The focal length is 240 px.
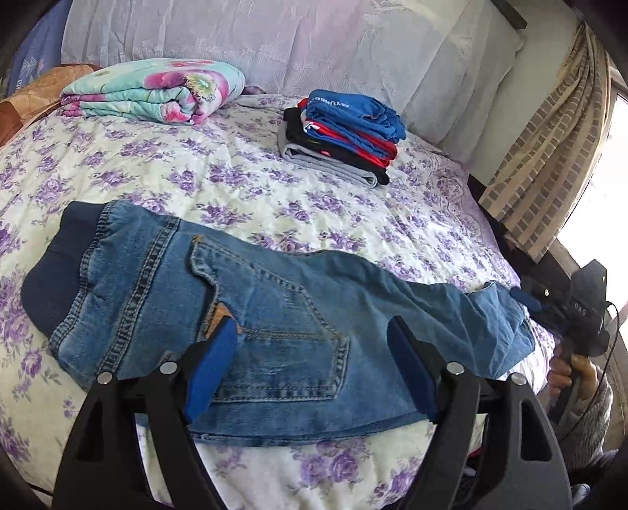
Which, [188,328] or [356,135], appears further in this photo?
[356,135]

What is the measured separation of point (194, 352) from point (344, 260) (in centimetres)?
18.2

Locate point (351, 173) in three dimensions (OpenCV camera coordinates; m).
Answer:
(0.089, -0.188, 0.507)

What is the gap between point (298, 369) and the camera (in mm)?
141

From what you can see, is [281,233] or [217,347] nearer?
[217,347]

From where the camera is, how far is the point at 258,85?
2.220ft

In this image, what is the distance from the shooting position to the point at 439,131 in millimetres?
826

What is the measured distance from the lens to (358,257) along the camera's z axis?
25.3 cm

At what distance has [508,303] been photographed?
1.159ft

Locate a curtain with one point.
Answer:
(550,157)

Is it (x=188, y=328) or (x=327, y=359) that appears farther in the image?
(x=327, y=359)

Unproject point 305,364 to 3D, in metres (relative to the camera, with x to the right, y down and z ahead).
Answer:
(-0.004, 0.069, 0.147)

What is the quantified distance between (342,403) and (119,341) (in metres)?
0.135

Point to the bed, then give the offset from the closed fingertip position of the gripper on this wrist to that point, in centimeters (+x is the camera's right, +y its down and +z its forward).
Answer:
(236, 184), offset (-10.3, -13.4, 17.8)

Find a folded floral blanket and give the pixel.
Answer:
(153,92)

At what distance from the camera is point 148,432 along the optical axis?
77 mm

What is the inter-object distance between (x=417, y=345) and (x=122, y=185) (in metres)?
0.297

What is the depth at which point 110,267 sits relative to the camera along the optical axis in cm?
10.0

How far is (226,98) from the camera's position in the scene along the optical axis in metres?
0.498

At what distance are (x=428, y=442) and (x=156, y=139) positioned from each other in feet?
1.660
